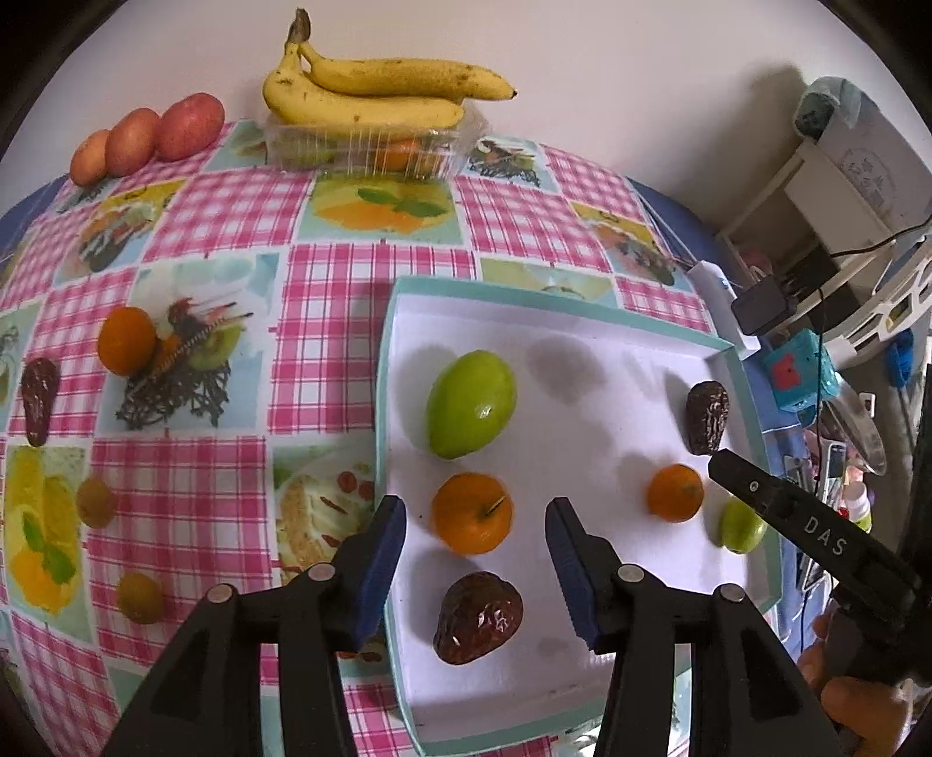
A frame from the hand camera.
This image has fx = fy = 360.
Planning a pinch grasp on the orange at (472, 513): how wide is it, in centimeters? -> 3.5cm or so.
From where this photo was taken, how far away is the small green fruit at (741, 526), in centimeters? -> The depth is 18.8cm.
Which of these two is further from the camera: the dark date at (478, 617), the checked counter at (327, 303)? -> Looks like the checked counter.
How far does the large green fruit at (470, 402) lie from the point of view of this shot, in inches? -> Estimated at 6.1in.
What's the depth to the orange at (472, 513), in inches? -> Roughly 5.5in.
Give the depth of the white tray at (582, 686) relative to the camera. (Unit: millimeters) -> The camera is 148mm from the white tray at (582, 686).
